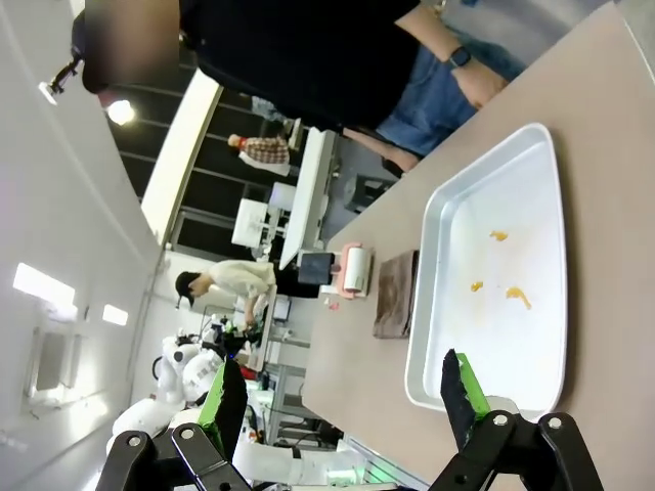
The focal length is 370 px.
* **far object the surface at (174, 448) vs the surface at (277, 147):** The surface at (277, 147).
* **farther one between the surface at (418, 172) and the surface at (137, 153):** The surface at (137, 153).
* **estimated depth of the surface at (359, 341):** 86cm.
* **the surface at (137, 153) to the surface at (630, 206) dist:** 651cm.
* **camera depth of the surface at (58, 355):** 267cm.
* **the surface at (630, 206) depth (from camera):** 27cm.
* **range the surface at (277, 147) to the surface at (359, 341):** 441cm.
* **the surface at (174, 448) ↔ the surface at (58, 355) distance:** 362cm.
